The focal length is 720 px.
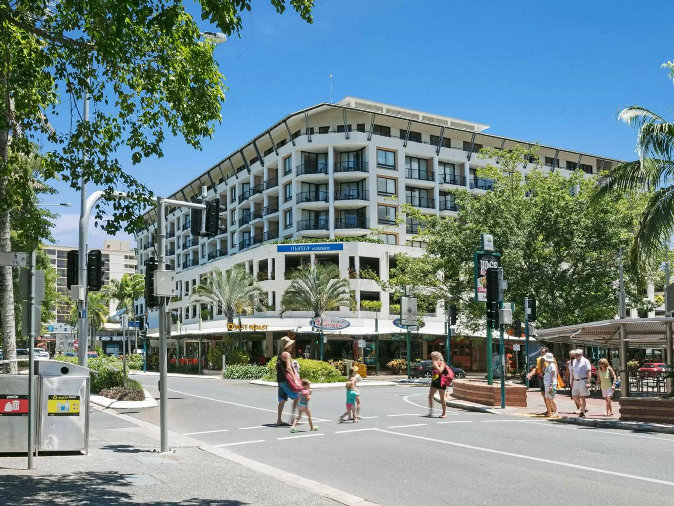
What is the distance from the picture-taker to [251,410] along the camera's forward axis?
1951cm

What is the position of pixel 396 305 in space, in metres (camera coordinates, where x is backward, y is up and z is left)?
(-55.14, -4.05, -4.55)

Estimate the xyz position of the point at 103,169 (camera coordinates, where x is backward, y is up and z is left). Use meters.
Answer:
(-10.32, 1.19, 3.34)

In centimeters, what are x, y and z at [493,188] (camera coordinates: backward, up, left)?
(-5565, 495, -1207)

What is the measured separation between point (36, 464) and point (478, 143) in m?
59.7

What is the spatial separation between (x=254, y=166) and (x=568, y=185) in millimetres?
34881

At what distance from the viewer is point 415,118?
68.8 meters

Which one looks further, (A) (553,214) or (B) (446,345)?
(B) (446,345)

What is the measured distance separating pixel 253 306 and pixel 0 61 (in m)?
46.6

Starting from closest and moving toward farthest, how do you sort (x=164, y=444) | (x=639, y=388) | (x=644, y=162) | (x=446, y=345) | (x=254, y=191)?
(x=164, y=444) → (x=644, y=162) → (x=639, y=388) → (x=446, y=345) → (x=254, y=191)

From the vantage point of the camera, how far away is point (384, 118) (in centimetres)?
6102

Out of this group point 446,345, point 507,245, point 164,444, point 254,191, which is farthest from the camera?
point 254,191

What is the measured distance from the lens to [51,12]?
34.4ft

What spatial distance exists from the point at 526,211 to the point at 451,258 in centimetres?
441

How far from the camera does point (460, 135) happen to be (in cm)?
6477

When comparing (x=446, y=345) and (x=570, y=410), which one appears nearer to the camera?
(x=570, y=410)

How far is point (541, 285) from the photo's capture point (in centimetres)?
3509

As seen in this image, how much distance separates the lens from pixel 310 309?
5069cm

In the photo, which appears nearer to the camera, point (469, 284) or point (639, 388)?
point (639, 388)

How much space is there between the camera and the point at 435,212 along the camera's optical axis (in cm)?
6166

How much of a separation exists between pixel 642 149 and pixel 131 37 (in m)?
12.3

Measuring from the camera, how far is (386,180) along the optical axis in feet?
197

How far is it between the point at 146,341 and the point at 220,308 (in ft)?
27.2
